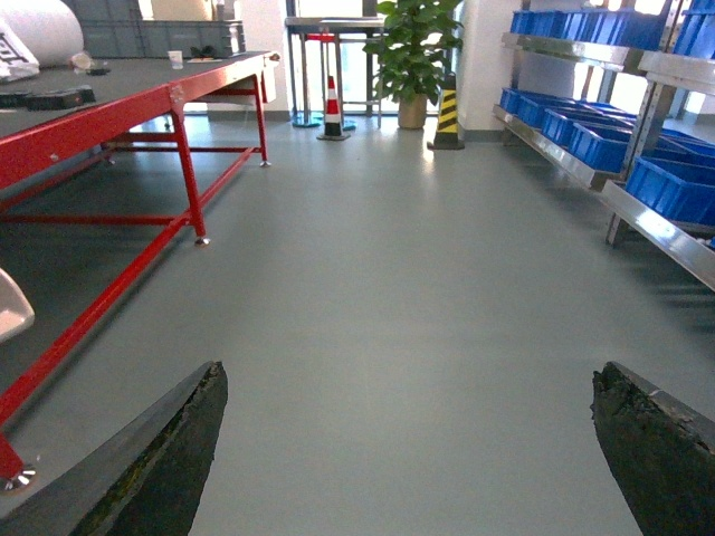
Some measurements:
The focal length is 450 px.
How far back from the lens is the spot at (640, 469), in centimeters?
8.1 centimeters or so.

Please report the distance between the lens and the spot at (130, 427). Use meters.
0.076 meters, roughly.

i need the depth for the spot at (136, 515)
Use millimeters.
Somewhere near 68 millimeters.

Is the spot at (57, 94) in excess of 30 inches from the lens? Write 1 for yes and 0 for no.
1

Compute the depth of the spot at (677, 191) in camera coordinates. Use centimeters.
About 185.5 centimeters from the camera.

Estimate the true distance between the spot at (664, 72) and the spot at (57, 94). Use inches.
It's about 93.9 inches.

